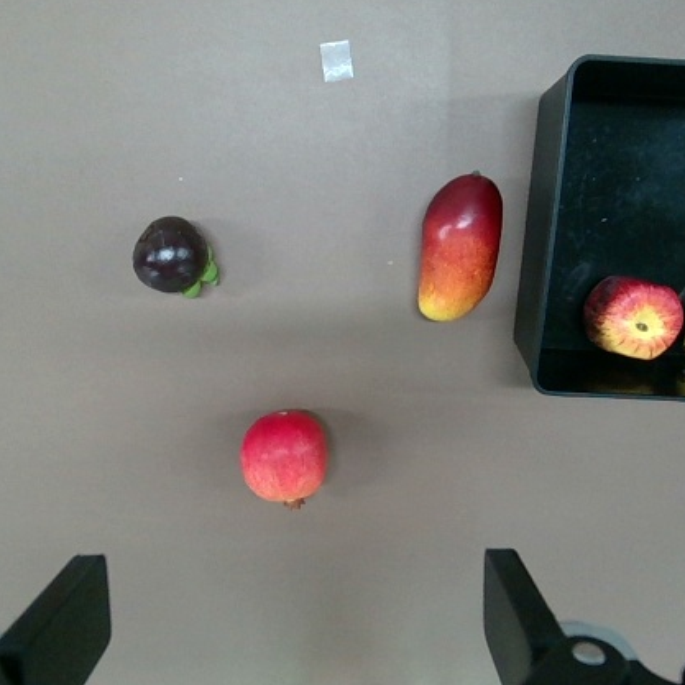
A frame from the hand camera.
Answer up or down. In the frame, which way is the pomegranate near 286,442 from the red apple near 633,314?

Down.

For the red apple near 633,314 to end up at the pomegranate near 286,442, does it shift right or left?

Left.

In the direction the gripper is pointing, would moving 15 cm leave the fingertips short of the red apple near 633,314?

Yes.

